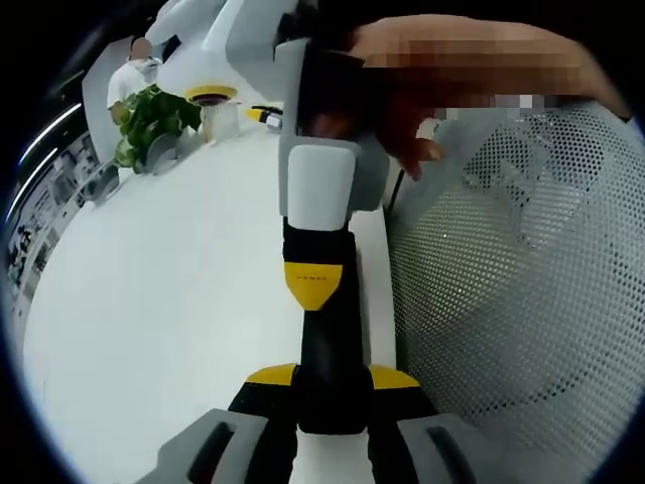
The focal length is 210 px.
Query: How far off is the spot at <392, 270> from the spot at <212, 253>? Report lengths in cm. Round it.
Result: about 17 cm
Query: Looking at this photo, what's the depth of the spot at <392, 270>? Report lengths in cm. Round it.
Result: about 19 cm
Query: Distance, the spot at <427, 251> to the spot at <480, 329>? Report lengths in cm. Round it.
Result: about 8 cm
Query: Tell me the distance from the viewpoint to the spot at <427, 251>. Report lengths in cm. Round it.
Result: about 16 cm
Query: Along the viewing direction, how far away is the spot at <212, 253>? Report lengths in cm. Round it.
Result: about 18 cm
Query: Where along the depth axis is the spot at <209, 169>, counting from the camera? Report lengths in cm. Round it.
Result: about 31 cm
